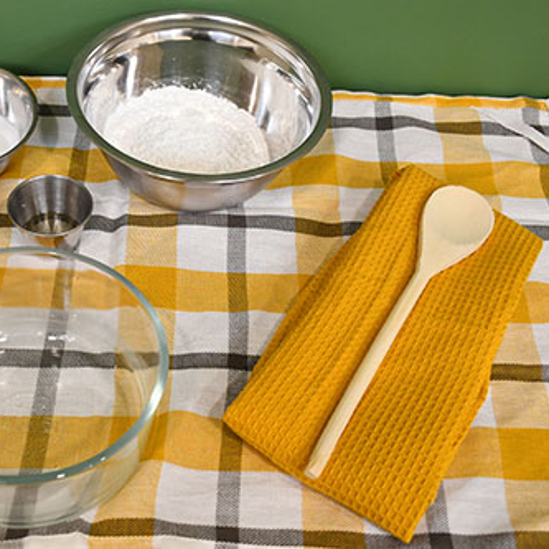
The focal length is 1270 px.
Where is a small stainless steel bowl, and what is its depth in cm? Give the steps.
Pixel: (215, 71)
Endpoints: (70, 81), (330, 111)
Size in pixels = sqrt((330 - 70)^2 + (111 - 81)^2) = 262 px
Physical size ≈ 20.2 cm
Depth = focal length * physical size / size in pixels = 1270 * 20.2 / 262 = 97.9 cm
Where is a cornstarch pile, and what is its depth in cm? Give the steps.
Pixel: (187, 132)
Endpoints: (106, 119), (267, 147)
Size in pixels = sqrt((267 - 106)^2 + (147 - 119)^2) = 163 px
Physical size ≈ 12.4 cm
Depth = focal length * physical size / size in pixels = 1270 * 12.4 / 163 = 96.6 cm
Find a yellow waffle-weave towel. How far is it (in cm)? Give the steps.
Pixel: (408, 375)
Endpoints: (315, 487), (497, 213)
Size in pixels = sqrt((497 - 315)^2 + (487 - 213)^2) = 329 px
Physical size ≈ 21.2 cm
Depth = focal length * physical size / size in pixels = 1270 * 21.2 / 329 = 81.8 cm
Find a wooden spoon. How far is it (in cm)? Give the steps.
Pixel: (436, 253)
Endpoints: (307, 473), (472, 193)
Size in pixels = sqrt((472 - 307)^2 + (473 - 193)^2) = 325 px
Physical size ≈ 22.7 cm
Depth = focal length * physical size / size in pixels = 1270 * 22.7 / 325 = 88.7 cm
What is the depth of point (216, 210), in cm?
93.6
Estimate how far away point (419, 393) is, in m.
0.81
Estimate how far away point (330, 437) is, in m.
0.78
